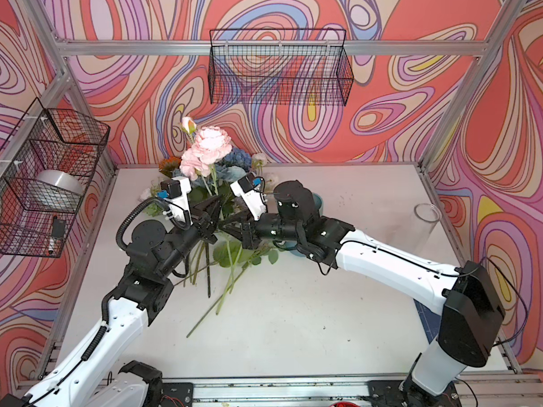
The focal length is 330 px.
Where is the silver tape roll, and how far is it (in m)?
(63, 191), 0.711 m
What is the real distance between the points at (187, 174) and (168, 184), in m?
0.106
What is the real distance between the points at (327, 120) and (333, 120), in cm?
2.2
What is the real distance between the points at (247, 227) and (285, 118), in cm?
61.3
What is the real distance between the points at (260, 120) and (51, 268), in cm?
78.2
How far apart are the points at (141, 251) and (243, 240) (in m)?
0.217
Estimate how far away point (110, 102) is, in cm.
106.6
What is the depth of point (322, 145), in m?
1.234
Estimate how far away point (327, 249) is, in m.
0.580
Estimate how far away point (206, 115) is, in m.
1.120
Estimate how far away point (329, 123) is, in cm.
116.3
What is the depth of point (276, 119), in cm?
114.9
